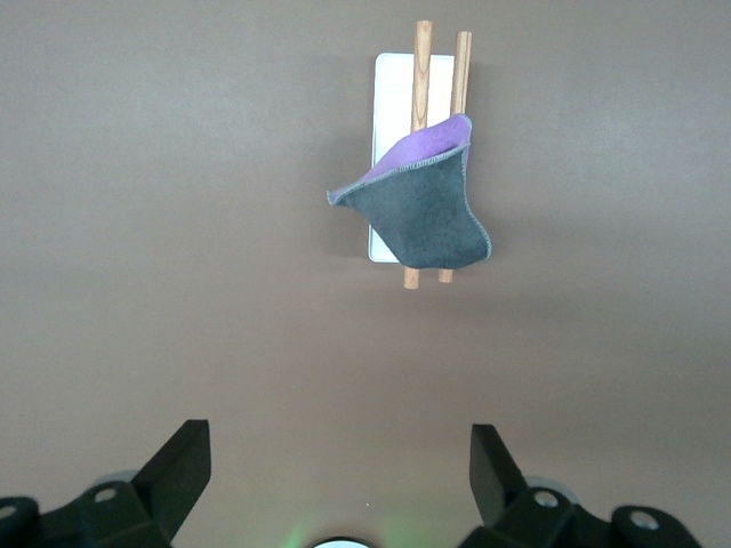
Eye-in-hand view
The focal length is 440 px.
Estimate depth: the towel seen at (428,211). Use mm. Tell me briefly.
The towel seen at (428,211) lies at roughly 419 millimeters from the camera.
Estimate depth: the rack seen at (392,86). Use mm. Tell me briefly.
The rack seen at (392,86) lies at roughly 504 millimeters from the camera.
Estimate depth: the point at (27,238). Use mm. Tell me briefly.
The point at (27,238) lies at roughly 538 millimeters from the camera.
